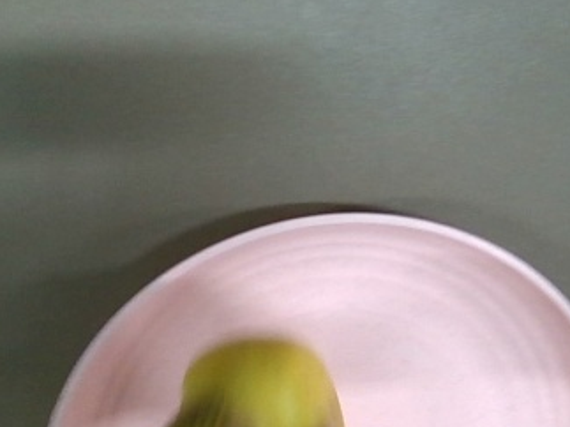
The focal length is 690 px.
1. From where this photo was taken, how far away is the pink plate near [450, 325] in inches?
Somewhere near 9.3 inches.
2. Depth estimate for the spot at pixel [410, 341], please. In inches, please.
Close to 9.4 inches.
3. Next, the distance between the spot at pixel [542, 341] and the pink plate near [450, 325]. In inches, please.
About 1.3 inches apart.
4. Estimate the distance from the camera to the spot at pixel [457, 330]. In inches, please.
The depth is 9.4 inches.
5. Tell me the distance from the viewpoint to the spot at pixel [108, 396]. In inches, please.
8.8 inches from the camera.
